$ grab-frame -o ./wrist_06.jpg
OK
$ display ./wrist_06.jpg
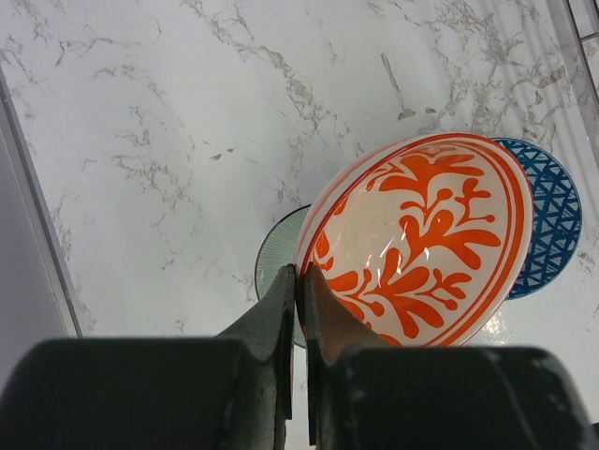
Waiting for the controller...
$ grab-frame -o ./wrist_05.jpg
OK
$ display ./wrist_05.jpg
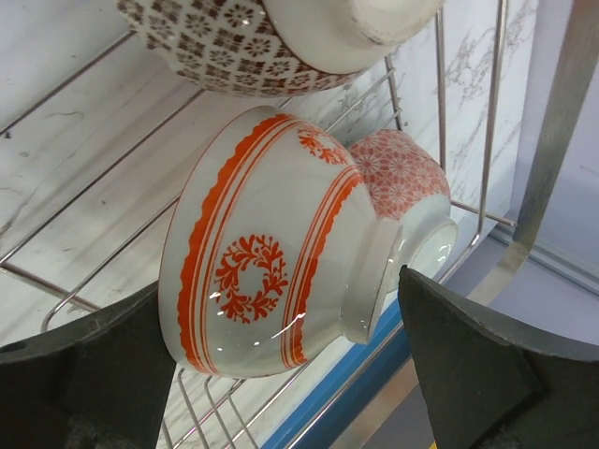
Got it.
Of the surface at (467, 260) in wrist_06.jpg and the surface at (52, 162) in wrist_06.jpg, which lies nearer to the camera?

the surface at (467, 260) in wrist_06.jpg

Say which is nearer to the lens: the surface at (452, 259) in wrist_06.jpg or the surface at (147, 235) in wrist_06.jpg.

the surface at (452, 259) in wrist_06.jpg

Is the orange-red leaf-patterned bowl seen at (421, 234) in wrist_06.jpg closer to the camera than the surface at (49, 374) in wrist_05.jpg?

no

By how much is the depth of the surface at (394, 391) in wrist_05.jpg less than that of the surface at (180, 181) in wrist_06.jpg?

91 mm

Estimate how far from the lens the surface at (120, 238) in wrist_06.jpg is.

roughly 343 mm

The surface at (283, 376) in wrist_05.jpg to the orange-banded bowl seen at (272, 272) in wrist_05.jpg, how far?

roughly 313 mm

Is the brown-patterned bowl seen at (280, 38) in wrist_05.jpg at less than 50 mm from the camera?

no

